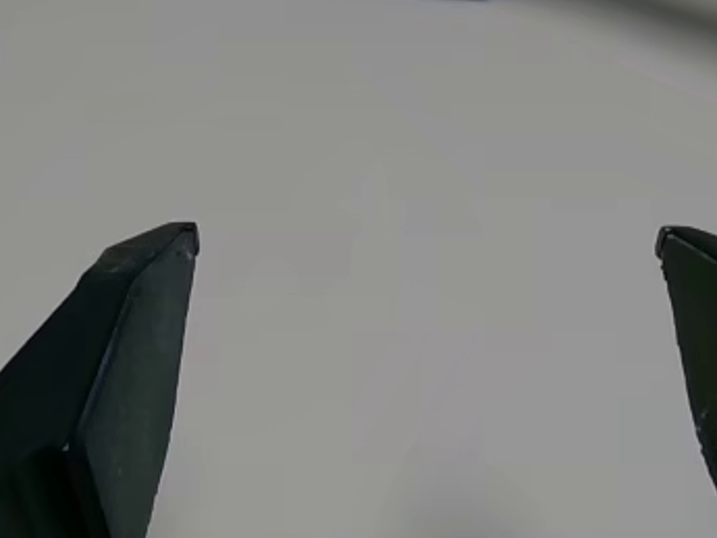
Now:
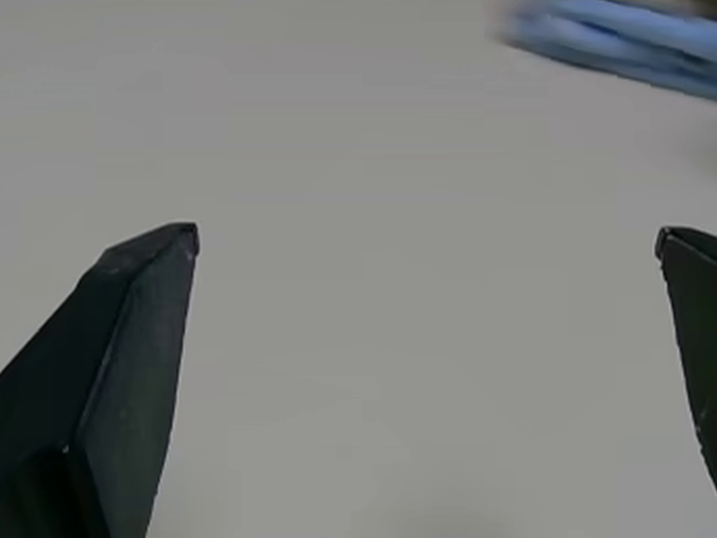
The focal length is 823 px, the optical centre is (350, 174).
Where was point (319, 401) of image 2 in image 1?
hidden
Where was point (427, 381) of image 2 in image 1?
hidden
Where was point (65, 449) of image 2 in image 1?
on the gripper
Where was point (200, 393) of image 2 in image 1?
out of view
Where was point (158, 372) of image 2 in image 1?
on the gripper
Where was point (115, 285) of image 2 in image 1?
on the gripper
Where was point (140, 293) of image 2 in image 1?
on the gripper
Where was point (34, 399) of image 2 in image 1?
on the gripper
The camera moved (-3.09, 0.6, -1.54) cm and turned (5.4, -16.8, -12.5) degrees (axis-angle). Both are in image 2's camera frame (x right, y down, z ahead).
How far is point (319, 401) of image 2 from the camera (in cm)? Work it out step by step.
Same point in image 1: hidden, so can't triangulate
Depth ≈ 24.1 cm
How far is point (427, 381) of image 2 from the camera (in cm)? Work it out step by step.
Same point in image 1: hidden, so can't triangulate
Depth ≈ 24.9 cm
